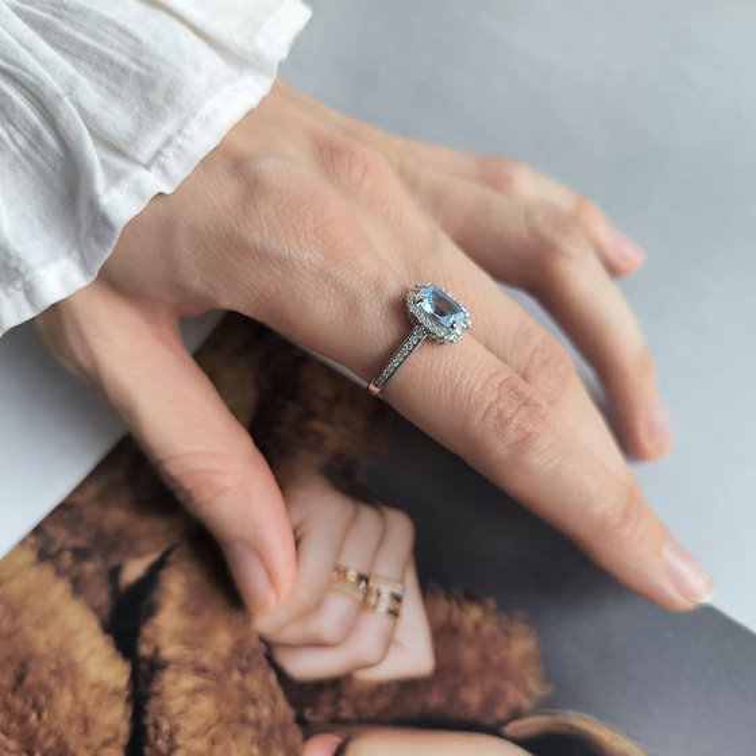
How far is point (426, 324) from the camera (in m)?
0.118
